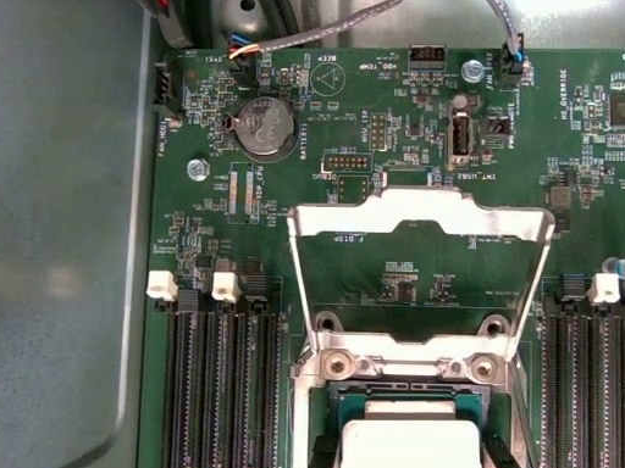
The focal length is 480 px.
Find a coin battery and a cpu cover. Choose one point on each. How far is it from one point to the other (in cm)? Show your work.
Coin battery: pixel (261, 128), depth ≈ 16.3 cm
Cpu cover: pixel (419, 209), depth ≈ 10.7 cm
Difference across the image ≈ 5.8 cm
Depth difference = 16.3 − 10.7 = 5.6 cm
Total distance = √(difference across the image² + depth difference²) = √(5.8² + 5.6²) = 8.1 cm
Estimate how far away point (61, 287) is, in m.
0.128
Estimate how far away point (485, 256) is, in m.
0.162
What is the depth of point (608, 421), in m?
0.152
